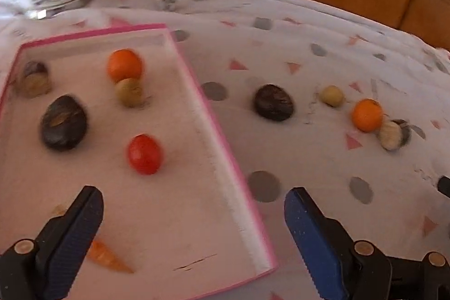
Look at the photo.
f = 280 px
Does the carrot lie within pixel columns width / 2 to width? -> no
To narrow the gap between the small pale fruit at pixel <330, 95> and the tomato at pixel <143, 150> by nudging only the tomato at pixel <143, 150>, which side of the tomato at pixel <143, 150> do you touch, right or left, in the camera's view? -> left
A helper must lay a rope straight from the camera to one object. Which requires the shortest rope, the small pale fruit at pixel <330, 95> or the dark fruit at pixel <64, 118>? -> the dark fruit
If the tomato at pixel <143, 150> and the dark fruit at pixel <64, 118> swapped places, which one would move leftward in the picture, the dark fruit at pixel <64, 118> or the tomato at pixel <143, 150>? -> the tomato
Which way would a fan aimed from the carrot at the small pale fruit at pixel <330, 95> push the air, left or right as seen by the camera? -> right
